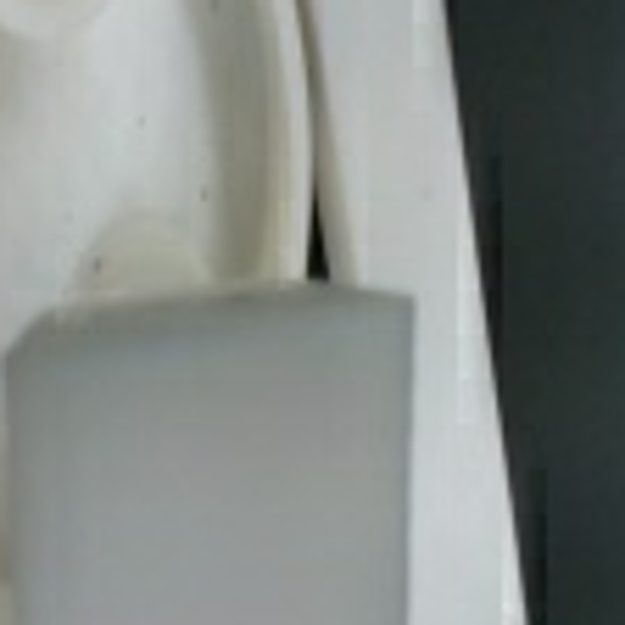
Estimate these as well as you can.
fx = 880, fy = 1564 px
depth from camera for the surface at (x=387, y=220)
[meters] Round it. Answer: Relative to the camera, the surface at (x=387, y=220) sits at a depth of 0.15 m.
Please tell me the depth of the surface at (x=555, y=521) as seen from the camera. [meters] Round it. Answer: Along the camera's viewing axis, the surface at (x=555, y=521) is 0.21 m out.
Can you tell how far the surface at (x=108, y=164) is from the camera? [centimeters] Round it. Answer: The distance between the lens and the surface at (x=108, y=164) is 16 cm.
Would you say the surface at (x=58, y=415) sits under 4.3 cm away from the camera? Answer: No.
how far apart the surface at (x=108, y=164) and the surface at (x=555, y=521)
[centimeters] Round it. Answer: As the crow flies, the surface at (x=108, y=164) to the surface at (x=555, y=521) is 11 cm.
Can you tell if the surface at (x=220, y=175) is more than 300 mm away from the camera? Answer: No.
